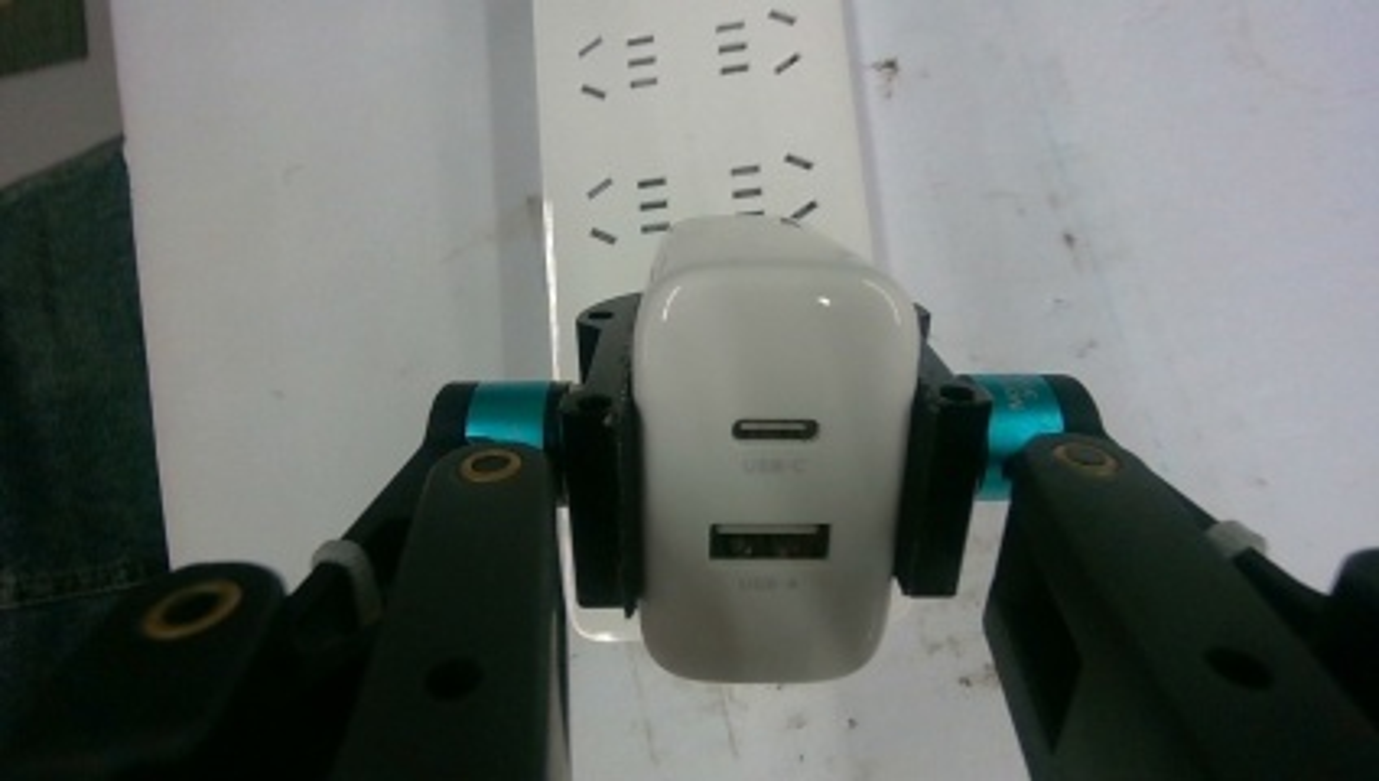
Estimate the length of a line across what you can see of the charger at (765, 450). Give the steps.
Physical span: about 3.1 cm
Endpoints: (642, 450), (905, 450)
Apparent span = 905 - 642 = 263 px
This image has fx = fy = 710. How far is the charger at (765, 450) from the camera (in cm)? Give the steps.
Distance = focal length * physical span / apparent span = 710 * 3.1 / 263 = 8.4 cm
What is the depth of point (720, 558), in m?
0.087
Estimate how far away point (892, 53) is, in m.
0.218
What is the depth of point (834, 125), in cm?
18.6
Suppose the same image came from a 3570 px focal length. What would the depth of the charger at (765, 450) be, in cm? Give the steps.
Distance = focal length * physical span / apparent span = 3570 * 3.1 / 263 = 42.1 cm
